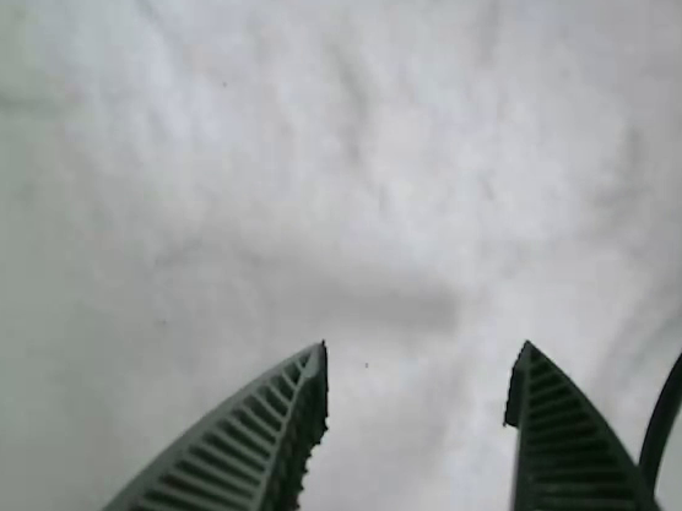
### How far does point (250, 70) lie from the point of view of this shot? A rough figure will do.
It's 11 centimetres away.

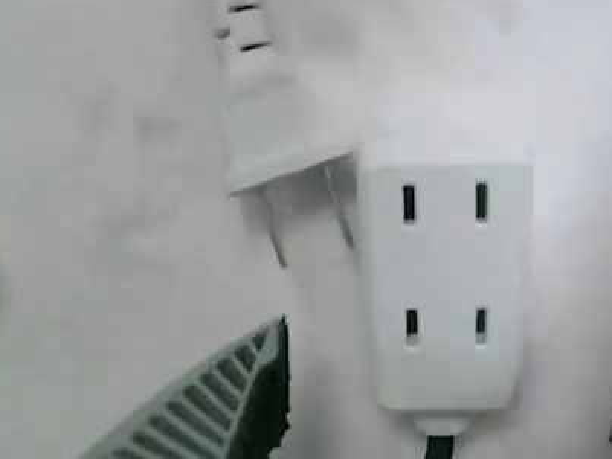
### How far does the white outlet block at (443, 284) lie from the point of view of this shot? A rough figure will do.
It's 13 centimetres away.

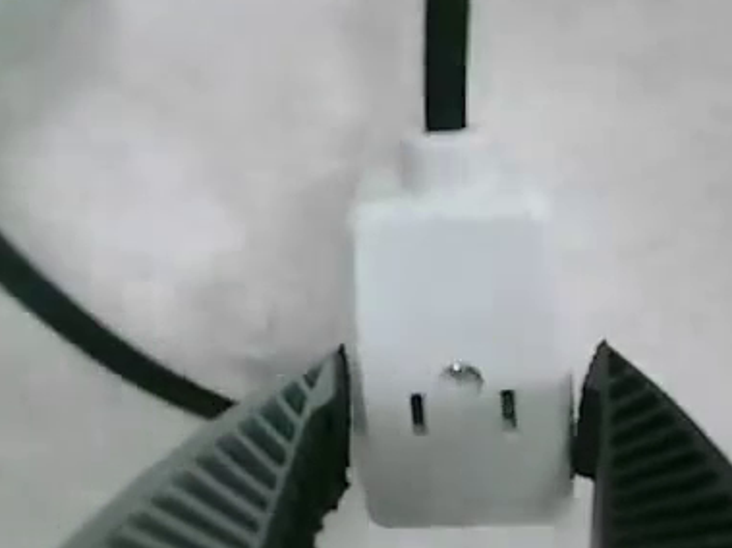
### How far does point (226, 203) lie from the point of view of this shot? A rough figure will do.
It's 11 centimetres away.

